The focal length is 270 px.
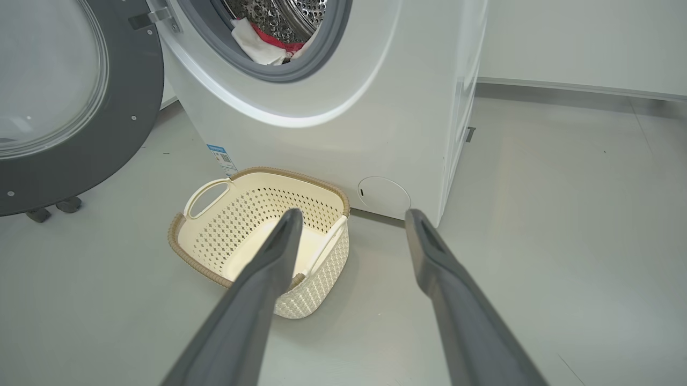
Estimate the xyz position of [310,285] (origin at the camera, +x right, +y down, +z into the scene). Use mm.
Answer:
(-42, 122, 343)

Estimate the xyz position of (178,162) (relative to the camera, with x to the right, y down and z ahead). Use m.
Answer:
(-0.522, -0.094, 0.836)

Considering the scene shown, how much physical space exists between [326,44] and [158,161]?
0.79 metres

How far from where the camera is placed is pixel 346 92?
1.232ft

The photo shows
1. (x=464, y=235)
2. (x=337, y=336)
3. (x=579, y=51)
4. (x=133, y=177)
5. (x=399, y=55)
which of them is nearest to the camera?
(x=399, y=55)

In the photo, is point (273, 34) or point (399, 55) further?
point (273, 34)

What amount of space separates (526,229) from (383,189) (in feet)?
0.90

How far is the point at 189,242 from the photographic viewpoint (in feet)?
1.40

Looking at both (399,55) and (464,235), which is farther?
(464,235)

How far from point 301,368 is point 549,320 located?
355 mm

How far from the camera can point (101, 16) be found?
1.102 feet

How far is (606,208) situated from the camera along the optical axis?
0.49 metres

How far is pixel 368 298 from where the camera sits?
0.42 meters

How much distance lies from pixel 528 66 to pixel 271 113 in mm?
712

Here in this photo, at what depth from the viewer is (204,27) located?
407mm

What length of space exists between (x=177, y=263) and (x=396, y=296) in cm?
43.4

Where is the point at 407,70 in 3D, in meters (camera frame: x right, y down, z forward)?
(0.075, -0.141, 0.307)

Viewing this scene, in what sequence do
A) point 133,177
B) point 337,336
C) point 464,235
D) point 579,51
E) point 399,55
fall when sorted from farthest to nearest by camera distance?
point 133,177 > point 579,51 > point 464,235 > point 337,336 > point 399,55

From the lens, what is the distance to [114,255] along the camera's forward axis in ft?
1.89

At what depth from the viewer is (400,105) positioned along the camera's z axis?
341 mm

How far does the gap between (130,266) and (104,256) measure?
98 millimetres

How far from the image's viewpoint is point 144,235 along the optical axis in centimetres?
61.1

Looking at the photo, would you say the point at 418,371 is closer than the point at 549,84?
Yes
